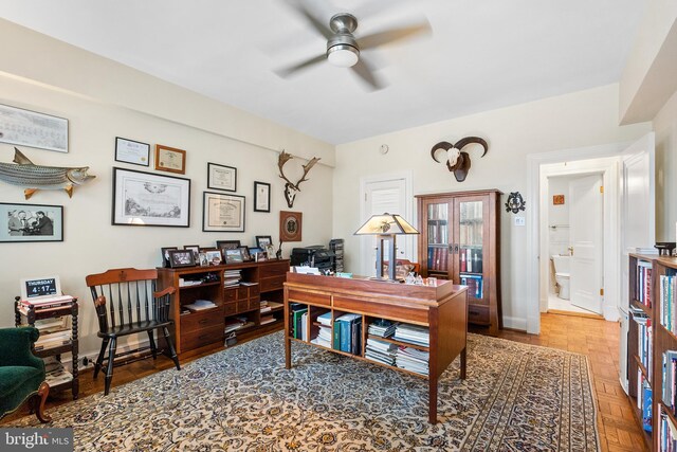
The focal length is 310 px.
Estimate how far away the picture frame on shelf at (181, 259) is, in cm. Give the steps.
Endpoints: (167, 262), (195, 259)
True size ~ 28.6 cm
Apparent size = sqrt((195 - 167)**2 + (262 - 259)**2) = 28 px
Depth = focal length * true size / apparent size = 310 * 28.6 / 28 = 316.6 cm
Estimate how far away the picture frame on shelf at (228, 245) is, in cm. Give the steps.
Endpoints: (216, 245), (241, 244)
True size ~ 30.7 cm
Apparent size = sqrt((241 - 216)**2 + (245 - 244)**2) = 25 px
Depth = focal length * true size / apparent size = 310 * 30.7 / 25 = 380.7 cm
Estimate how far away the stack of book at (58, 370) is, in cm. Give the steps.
Endpoints: (54, 356), (54, 387)
True size ~ 22.9 cm
Apparent size = 387 - 356 = 31 px
Depth = focal length * true size / apparent size = 310 * 22.9 / 31 = 229.0 cm
